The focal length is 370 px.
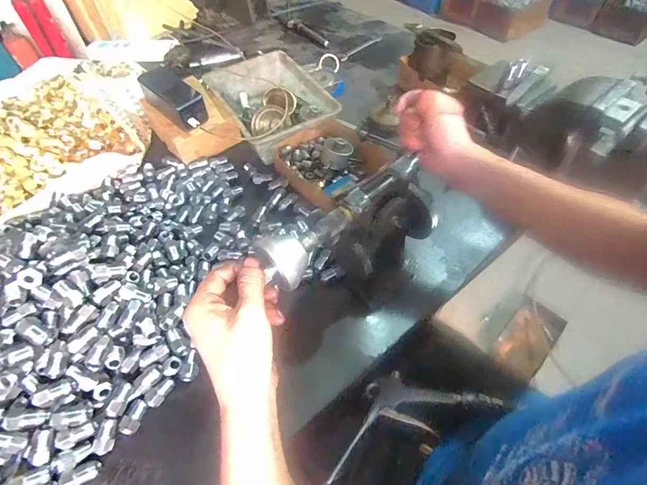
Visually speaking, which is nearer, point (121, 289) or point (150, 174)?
point (121, 289)

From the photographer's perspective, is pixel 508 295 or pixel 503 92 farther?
pixel 508 295

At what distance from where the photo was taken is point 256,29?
936 mm

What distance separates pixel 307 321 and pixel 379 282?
0.109 meters

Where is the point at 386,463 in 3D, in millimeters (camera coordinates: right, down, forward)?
(86, 301, 502)

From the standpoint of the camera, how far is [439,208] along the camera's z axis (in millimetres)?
576

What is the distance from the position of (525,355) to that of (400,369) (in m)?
0.695

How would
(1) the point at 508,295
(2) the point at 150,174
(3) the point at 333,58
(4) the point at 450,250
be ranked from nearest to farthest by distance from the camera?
(4) the point at 450,250, (2) the point at 150,174, (3) the point at 333,58, (1) the point at 508,295

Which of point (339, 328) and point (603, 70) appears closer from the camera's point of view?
point (339, 328)

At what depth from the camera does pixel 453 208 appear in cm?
57.6

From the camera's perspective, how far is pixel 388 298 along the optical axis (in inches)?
19.39

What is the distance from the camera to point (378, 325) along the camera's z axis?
474 millimetres

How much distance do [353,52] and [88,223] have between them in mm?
714

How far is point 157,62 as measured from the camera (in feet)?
2.887

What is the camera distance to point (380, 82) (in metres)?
0.820

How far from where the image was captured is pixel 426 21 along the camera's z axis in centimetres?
250.1

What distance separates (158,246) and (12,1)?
76.80 inches

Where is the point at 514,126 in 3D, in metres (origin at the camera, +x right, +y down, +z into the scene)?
(0.302, -0.184, 0.583)

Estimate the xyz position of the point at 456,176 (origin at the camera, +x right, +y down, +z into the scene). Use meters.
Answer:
(0.154, -0.076, 0.424)

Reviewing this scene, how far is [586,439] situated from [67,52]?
2532 millimetres

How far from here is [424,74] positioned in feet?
2.484

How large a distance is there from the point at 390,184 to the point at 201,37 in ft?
2.533

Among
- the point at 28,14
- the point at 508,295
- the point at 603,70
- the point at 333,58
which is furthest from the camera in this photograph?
the point at 603,70
